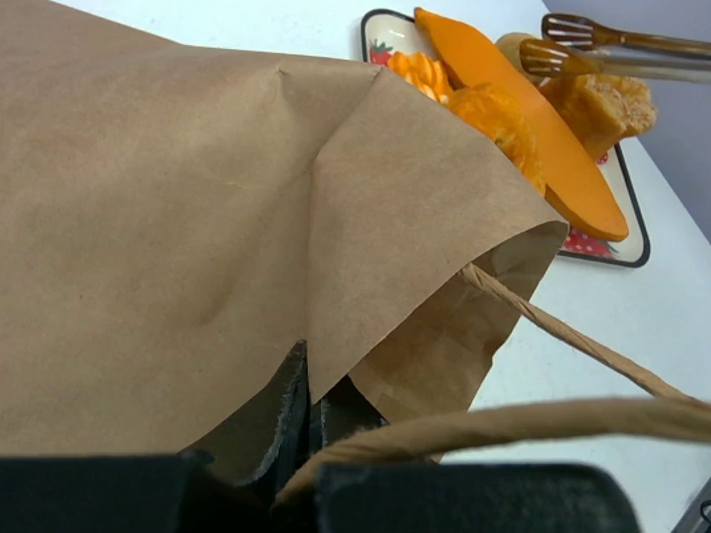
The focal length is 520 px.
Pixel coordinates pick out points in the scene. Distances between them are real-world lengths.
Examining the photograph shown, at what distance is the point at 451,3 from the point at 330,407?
65.3 cm

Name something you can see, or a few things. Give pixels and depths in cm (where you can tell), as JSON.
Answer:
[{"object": "string handle", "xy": [557, 423]}, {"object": "paper bag", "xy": [157, 228], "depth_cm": 18.6}]

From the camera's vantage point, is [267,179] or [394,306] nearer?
[394,306]

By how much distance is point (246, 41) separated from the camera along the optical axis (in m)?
0.471

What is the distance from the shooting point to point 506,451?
41.9 cm

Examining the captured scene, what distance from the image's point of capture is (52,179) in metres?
0.194

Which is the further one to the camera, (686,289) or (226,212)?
(686,289)

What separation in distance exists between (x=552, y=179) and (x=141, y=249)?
1.448 feet

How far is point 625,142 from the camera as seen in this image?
678mm

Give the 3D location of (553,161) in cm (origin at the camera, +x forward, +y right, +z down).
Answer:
(52.3, 20.1, -10.7)

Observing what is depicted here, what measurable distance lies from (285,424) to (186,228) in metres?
0.117

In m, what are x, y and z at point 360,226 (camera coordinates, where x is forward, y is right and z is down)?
(0.125, 0.001, -0.010)

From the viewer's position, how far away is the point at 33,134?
0.665 feet

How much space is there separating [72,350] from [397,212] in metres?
0.141

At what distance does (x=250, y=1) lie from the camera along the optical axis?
1.611ft

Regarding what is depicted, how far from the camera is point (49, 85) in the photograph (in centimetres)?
21.4

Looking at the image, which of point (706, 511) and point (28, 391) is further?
point (706, 511)

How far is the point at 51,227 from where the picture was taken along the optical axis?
193 millimetres
